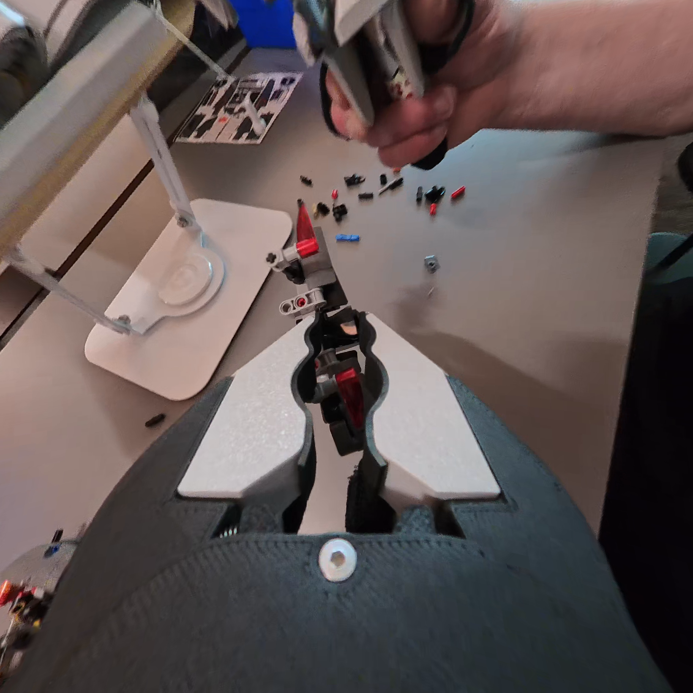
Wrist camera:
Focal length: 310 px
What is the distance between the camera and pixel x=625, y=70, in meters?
0.233 m
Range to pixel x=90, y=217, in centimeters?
42.0 cm
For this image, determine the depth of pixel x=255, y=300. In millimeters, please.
304 mm
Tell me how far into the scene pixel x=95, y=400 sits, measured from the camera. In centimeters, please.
29.3 cm
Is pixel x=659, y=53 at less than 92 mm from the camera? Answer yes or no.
No
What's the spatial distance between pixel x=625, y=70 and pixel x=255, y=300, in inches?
13.6 in
